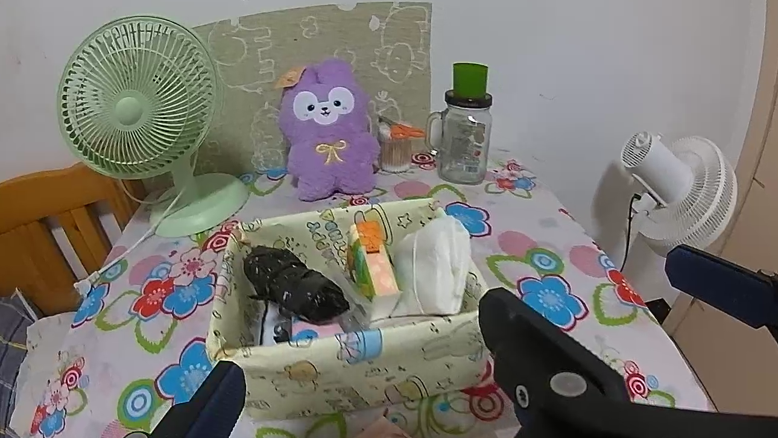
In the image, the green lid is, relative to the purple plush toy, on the right.
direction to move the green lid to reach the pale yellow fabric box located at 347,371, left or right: left
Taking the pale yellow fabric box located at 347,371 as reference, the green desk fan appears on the left side in the photo.
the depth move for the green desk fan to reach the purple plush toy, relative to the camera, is farther
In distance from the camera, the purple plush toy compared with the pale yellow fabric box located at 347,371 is farther.
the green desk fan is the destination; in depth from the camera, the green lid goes closer
